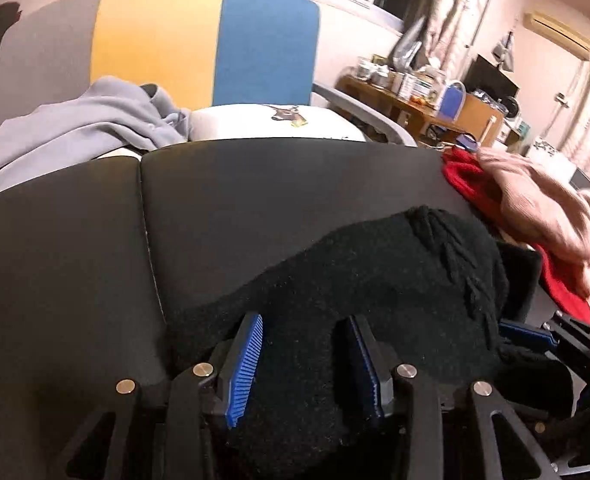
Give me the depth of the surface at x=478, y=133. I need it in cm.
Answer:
161.4 centimeters
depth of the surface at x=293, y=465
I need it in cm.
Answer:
7.5 centimeters
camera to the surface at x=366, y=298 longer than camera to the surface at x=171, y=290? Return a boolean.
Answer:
false
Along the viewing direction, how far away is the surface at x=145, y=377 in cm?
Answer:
12.1 centimeters
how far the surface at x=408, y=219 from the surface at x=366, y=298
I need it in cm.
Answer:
8.1 centimeters
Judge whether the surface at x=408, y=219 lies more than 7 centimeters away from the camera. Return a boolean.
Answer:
true
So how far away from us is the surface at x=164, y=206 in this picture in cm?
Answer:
22.5 centimeters
